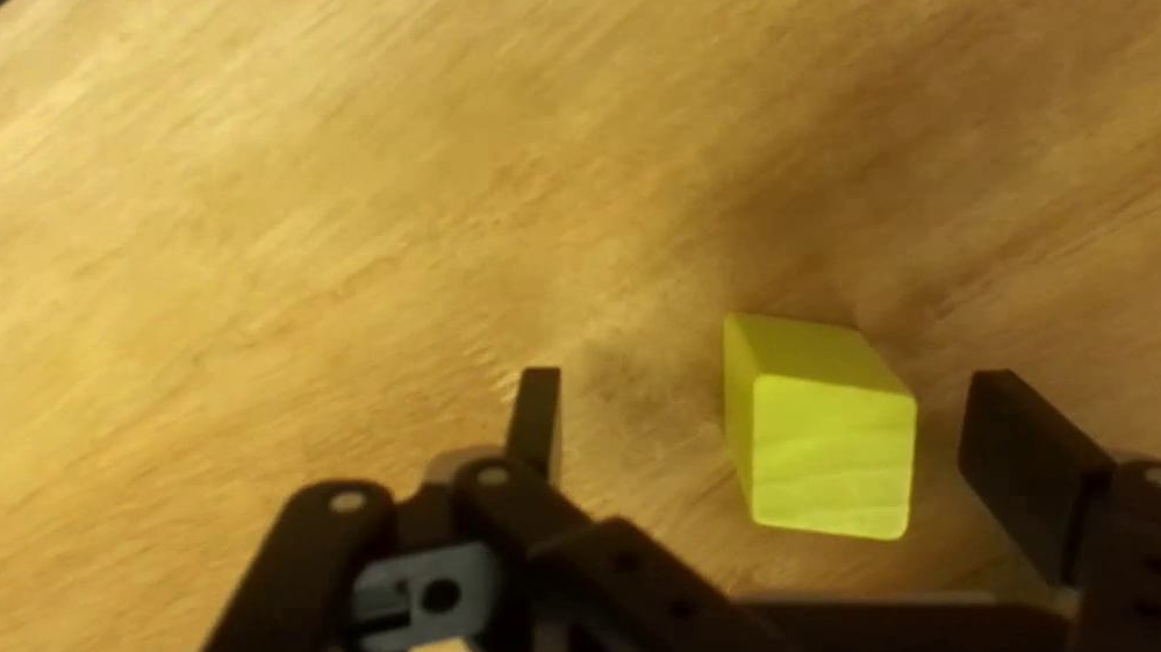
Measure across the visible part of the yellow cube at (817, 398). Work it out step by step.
True size ≈ 4.0 cm
Opposite edges: (808, 529), (823, 325)
Size in pixels = √((823 − 808)² + (529 − 325)²) = 205 px
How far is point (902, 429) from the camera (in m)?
0.146
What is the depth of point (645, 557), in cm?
9.3
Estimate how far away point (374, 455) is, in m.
0.185
